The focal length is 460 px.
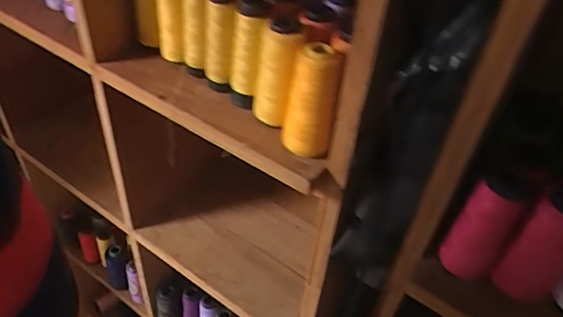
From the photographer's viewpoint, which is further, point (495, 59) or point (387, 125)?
point (387, 125)

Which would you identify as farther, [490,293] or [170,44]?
[170,44]

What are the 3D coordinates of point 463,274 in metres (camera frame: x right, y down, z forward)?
(0.164, 0.104, 0.410)

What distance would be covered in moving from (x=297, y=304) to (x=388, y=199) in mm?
312

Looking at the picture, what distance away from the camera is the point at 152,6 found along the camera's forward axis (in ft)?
1.74

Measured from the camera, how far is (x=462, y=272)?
1.343ft

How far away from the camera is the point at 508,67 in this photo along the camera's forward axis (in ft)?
1.01

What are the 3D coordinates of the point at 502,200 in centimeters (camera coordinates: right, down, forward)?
(16.8, 3.2, 34.7)

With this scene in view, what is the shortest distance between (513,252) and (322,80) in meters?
0.21

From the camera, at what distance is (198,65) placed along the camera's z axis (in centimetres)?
52.9

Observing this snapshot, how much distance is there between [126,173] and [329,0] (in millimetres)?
377

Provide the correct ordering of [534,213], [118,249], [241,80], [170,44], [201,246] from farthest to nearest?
[118,249]
[201,246]
[170,44]
[241,80]
[534,213]

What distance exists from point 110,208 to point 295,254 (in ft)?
1.08

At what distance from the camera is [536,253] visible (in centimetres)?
36.2

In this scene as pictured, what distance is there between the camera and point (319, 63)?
1.272 ft

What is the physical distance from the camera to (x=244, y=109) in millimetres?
503

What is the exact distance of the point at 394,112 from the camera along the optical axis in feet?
1.26

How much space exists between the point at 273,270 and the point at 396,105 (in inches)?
17.66

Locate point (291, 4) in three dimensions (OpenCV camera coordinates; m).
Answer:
(0.010, -0.158, 0.465)

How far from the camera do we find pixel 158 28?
1.784 feet

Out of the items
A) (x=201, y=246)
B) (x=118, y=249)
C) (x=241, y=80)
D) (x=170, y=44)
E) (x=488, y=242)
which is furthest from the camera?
(x=118, y=249)

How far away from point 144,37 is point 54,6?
163mm

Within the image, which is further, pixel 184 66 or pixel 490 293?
pixel 184 66
